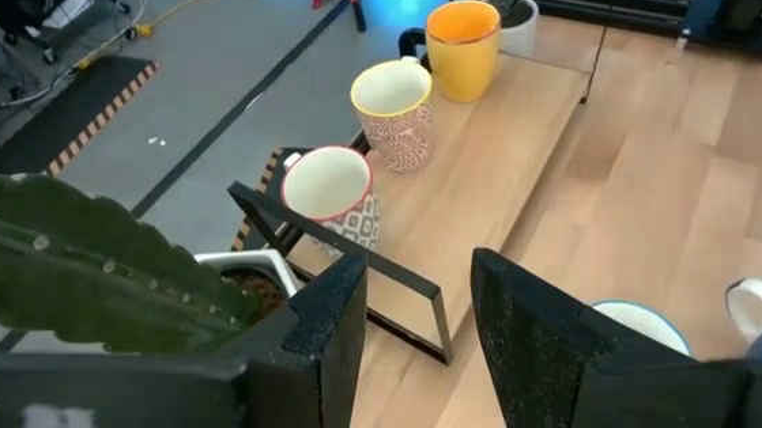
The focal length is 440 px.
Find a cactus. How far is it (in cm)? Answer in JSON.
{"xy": [51, 258], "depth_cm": 19.1}
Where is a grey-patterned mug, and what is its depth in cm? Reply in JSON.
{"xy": [328, 194], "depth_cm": 41.8}
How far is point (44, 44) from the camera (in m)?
2.725
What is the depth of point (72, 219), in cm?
20.6
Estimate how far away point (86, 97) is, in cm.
242.4
